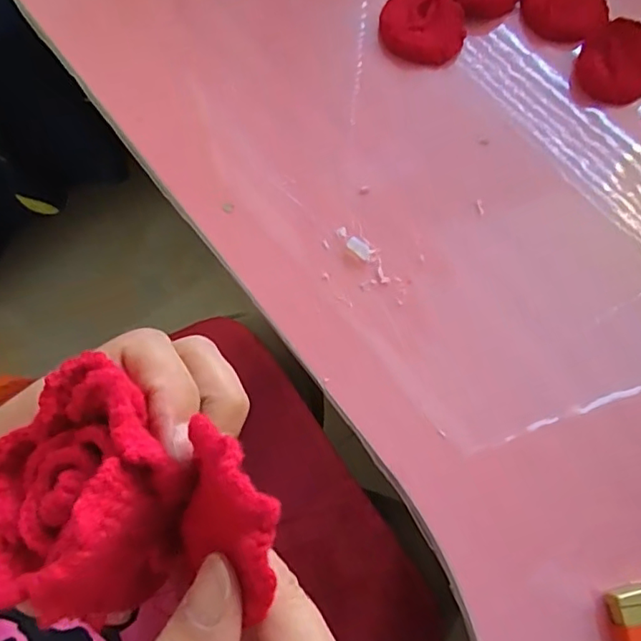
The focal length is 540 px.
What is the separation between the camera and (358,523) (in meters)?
0.50

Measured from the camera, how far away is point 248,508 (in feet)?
0.41

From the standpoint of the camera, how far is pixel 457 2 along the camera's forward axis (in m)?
0.34

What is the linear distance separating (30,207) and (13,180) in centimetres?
5.1

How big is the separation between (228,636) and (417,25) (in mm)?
333

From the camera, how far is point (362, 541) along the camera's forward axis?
0.50m

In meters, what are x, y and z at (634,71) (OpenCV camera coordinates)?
(0.184, -0.146, 0.318)

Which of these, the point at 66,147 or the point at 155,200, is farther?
the point at 155,200

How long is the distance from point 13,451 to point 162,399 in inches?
2.15

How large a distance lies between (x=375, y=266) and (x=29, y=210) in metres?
0.85

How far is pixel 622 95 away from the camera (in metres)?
0.32

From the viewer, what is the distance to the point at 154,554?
0.489 ft

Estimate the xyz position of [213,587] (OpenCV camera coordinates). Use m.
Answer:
(-0.025, 0.064, 0.128)

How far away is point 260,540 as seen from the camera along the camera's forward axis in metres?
0.12

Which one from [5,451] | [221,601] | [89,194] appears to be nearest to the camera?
[221,601]

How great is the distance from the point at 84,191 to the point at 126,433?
0.94 meters

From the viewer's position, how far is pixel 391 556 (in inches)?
19.35

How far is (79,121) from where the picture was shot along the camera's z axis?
0.90 m

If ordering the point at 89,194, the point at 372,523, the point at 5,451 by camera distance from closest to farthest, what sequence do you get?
the point at 5,451 < the point at 372,523 < the point at 89,194

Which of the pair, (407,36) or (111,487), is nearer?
(111,487)

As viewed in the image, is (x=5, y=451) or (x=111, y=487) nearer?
(x=111, y=487)

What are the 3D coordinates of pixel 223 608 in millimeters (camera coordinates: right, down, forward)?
(-23, 68, 127)
